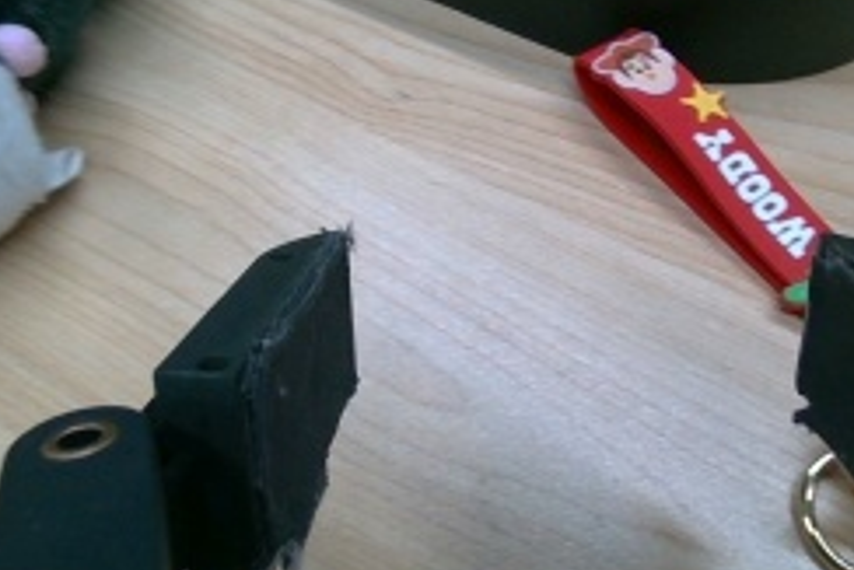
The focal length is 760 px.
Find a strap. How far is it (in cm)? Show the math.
Pixel: (715, 162)
Edges: (678, 194), (742, 131)
Apparent span = √((742 − 678)² + (194 − 131)²) = 90 px
True span ≈ 1.9 cm
Distance from the camera = focal length × true span / apparent span = 760 × 1.9 / 90 = 16.0 cm
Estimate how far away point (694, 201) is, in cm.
16.3
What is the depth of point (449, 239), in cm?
15.6
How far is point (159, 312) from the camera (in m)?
0.143
